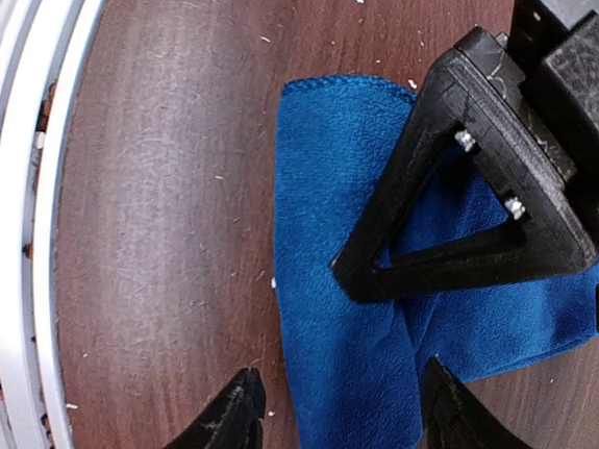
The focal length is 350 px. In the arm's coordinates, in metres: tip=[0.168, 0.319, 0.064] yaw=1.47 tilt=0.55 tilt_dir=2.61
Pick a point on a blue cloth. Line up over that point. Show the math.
Blue cloth: at (355, 357)
Spot straight below the gripper: (331, 364)
Gap right in the picture ≈ 0.008 m
Gap up in the picture ≈ 0.002 m
Picture right, in the arm's axes = (cos(yaw), sin(yaw)) = (cos(1.47), sin(1.47)) = (0.101, 0.995)
Picture up, in the arm's axes = (-sin(yaw), cos(yaw)) = (-0.995, 0.101)
Move = gap right * picture right + gap up * picture up = 0.008 * (0.101, 0.995) + 0.002 * (-0.995, 0.101) = (-0.001, 0.008) m
Goal = tip + move = (0.168, 0.319) + (-0.001, 0.008) = (0.167, 0.327) m
Distance to move = sqrt((-0.001)^2 + 0.008^2) = 0.008 m
Lined up before the move (within 0.02 m)? 0.008 < 0.02, so yes
